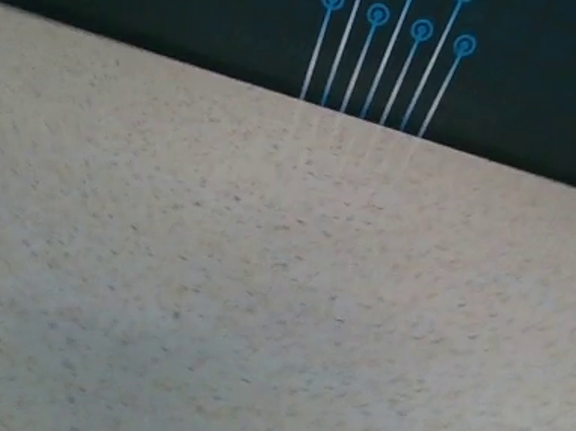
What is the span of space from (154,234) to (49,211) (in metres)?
0.061

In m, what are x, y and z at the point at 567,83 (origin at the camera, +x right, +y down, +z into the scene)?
(0.234, -0.110, 0.480)

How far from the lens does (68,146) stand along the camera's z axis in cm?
40.0

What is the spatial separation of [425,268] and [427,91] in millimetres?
177

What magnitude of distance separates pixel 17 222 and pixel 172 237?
86 mm

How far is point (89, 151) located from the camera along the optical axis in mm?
401

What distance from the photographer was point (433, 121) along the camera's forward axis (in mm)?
521

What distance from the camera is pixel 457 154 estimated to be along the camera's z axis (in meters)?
0.514

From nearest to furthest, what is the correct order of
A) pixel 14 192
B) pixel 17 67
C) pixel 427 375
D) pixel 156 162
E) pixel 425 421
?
pixel 425 421
pixel 427 375
pixel 14 192
pixel 156 162
pixel 17 67

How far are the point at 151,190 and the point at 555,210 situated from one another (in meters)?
0.336

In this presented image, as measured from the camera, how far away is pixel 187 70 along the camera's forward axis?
1.634ft

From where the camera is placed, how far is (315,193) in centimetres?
42.8

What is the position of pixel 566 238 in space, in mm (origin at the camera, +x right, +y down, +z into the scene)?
(231, 19, 469)

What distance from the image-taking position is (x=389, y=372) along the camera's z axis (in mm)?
332

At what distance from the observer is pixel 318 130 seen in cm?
48.6

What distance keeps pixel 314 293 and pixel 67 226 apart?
15.0 centimetres

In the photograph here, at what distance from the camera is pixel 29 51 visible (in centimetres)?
46.1

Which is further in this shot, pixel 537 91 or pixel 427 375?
pixel 537 91

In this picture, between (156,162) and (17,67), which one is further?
(17,67)

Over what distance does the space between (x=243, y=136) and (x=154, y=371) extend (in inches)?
8.28

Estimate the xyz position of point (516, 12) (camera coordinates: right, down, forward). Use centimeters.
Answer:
(17.7, -15.6, 45.1)

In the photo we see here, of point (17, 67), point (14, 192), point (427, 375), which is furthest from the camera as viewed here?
point (17, 67)

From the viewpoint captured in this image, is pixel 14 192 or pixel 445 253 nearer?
pixel 14 192
